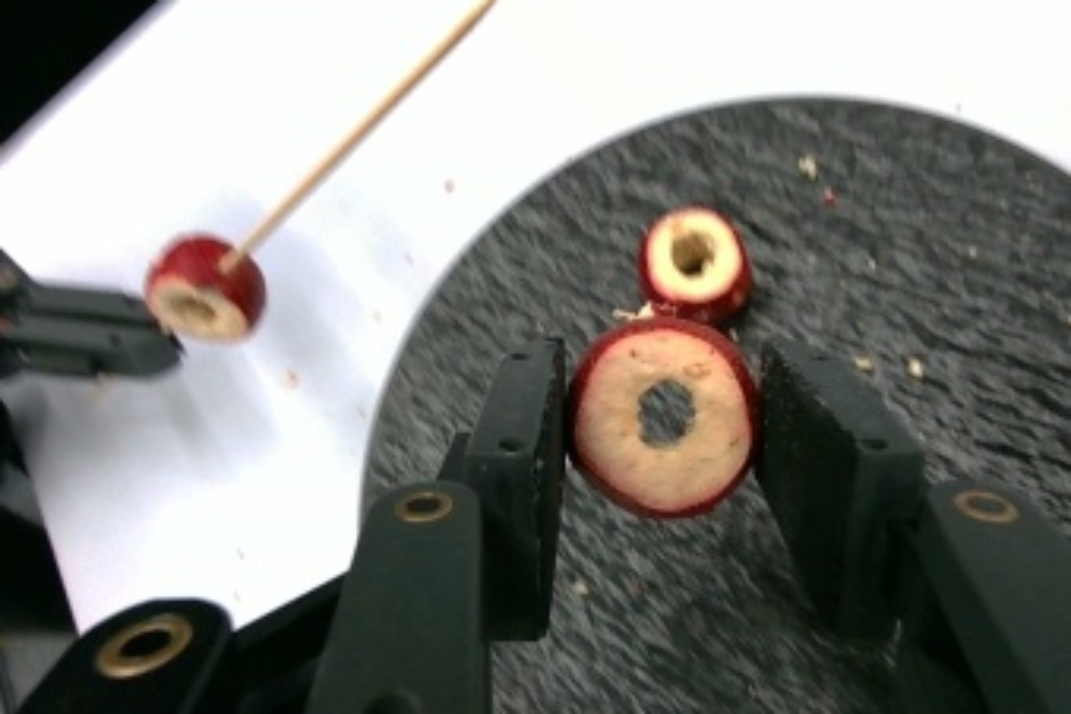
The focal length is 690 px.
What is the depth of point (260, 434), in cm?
24.7
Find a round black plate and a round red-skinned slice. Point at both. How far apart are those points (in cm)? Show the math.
Round black plate: pixel (971, 270), depth: about 16.7 cm
Round red-skinned slice: pixel (203, 304), depth: about 18.5 cm
Gap in the image plane: about 19.8 cm
Depth gap = 18.5 - 16.7 = 1.8 cm
Distance = sqrt(gap in the image plane^2 + depth gap^2) = sqrt(19.8^2 + 1.8^2) = 19.9 cm
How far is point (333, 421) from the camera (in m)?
0.237
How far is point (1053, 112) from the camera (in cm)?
19.0
